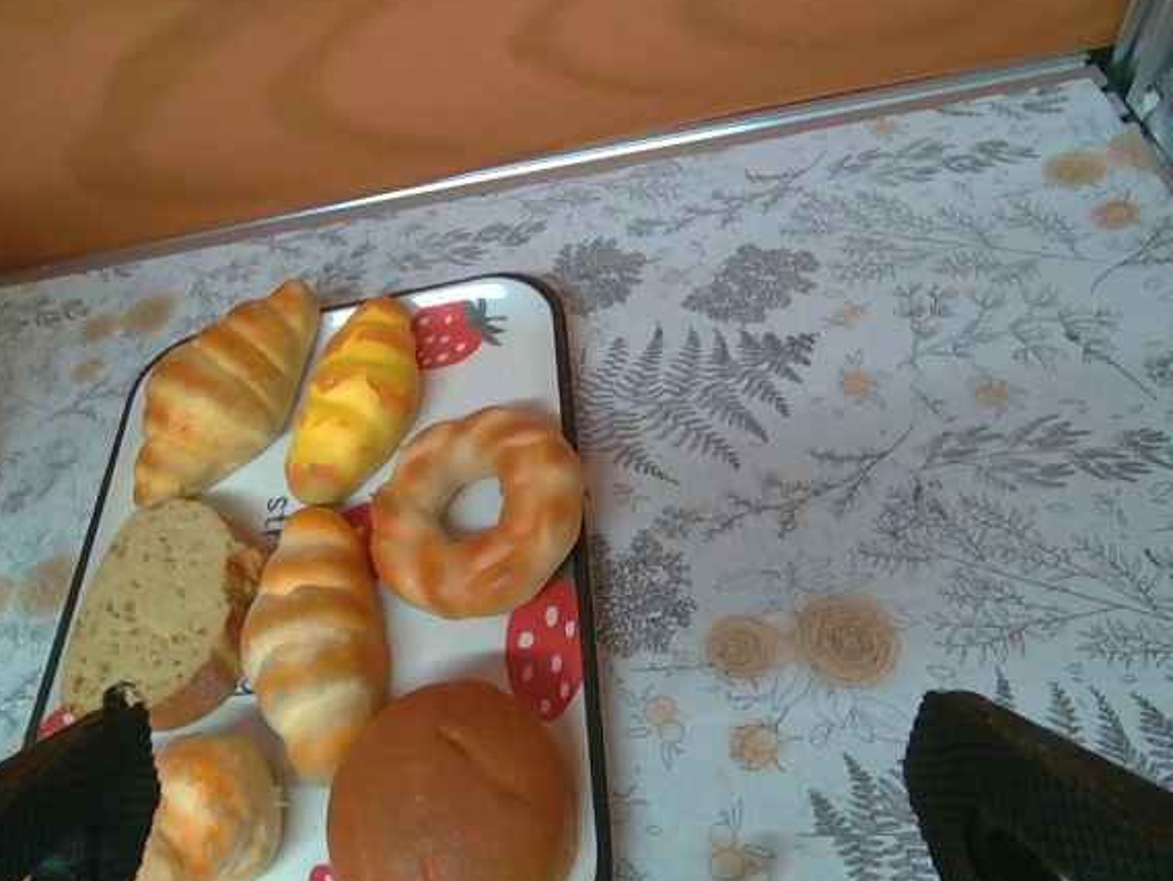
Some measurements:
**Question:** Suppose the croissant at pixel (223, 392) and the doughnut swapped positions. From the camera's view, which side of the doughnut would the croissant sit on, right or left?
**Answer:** right

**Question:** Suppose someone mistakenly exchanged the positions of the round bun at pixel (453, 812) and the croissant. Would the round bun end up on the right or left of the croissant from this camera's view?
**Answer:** left

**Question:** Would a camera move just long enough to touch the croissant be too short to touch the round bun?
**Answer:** no

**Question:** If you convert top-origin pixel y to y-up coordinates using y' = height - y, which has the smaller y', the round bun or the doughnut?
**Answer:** the round bun

